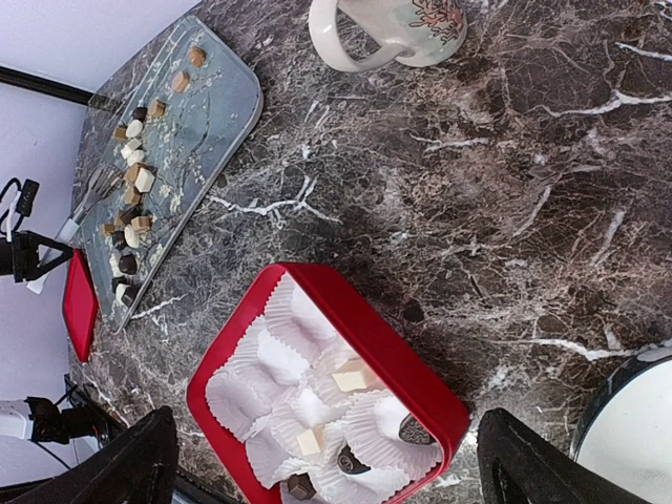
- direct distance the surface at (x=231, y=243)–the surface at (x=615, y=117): 35.6cm
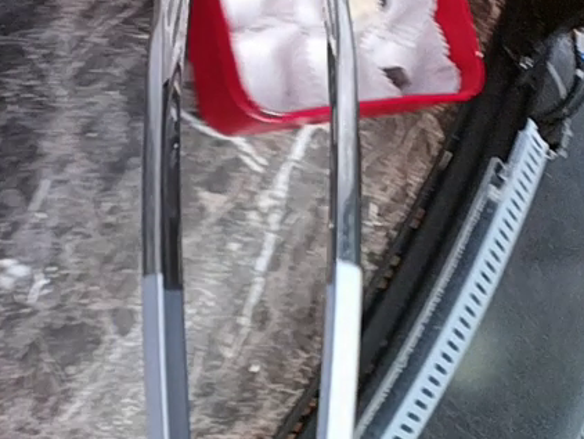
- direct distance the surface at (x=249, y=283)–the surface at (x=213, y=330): 3.5cm
